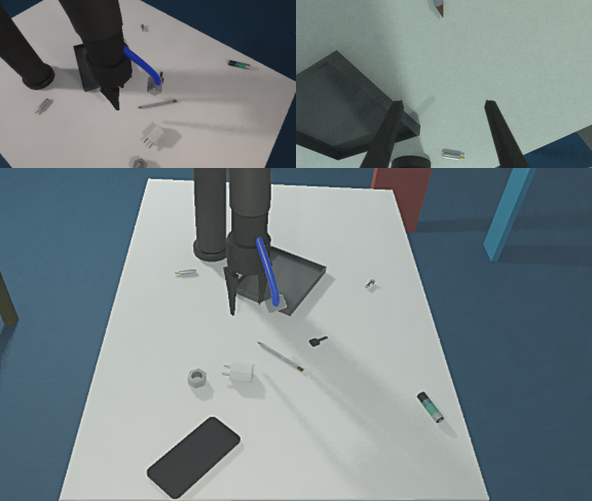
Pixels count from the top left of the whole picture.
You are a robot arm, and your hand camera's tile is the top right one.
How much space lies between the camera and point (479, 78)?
0.166 meters

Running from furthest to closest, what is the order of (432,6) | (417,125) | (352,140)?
(352,140)
(417,125)
(432,6)

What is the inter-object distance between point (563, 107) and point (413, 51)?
0.229 meters

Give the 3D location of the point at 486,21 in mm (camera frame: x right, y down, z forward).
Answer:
(38, -56, 124)

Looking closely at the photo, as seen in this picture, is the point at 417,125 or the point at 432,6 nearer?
the point at 432,6

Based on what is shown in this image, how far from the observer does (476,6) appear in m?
0.116

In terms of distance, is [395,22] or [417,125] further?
[417,125]

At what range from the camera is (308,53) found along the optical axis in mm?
139

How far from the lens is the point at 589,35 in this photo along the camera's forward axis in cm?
13.5

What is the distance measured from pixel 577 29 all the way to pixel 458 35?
0.369ft

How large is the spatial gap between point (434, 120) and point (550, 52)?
172 millimetres

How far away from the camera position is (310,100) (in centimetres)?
17.8

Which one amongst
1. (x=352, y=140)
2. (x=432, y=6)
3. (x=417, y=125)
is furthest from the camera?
(x=352, y=140)

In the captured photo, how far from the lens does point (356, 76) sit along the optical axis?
0.148 meters

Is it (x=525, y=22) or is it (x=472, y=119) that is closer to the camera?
(x=525, y=22)

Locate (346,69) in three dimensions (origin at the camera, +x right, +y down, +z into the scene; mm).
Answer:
(-98, -14, 139)

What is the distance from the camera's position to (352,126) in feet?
0.716

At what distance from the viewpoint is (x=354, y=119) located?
0.676ft

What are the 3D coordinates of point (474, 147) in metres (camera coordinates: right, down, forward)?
(0.061, 0.129, 0.283)

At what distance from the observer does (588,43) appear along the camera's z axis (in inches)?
5.56

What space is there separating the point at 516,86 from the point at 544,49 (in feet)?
0.170

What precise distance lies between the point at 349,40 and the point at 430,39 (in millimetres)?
77

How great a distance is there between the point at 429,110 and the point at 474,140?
0.119 meters
